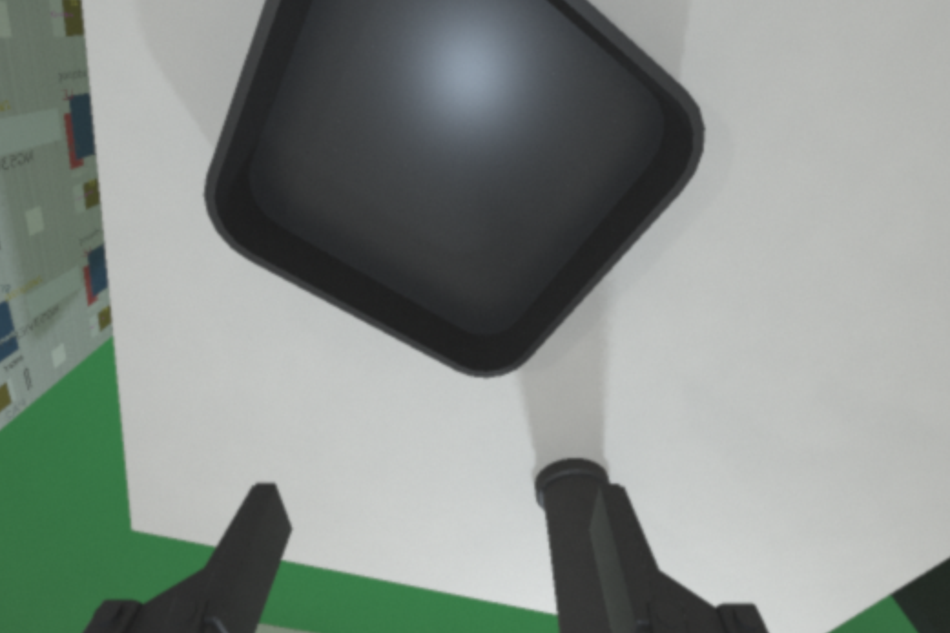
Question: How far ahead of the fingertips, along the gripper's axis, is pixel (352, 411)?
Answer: Still 29.9 centimeters.

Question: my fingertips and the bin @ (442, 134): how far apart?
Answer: approx 30.2 centimeters

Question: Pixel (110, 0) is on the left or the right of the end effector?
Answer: I'm going with left.

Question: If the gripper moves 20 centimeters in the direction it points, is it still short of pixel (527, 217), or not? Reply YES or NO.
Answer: YES

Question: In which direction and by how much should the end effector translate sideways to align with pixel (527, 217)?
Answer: For pixel (527, 217): 5.2 centimeters right.

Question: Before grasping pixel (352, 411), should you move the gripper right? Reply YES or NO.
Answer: NO

